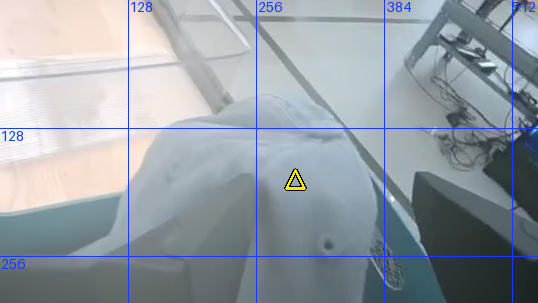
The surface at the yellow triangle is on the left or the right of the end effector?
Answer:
left
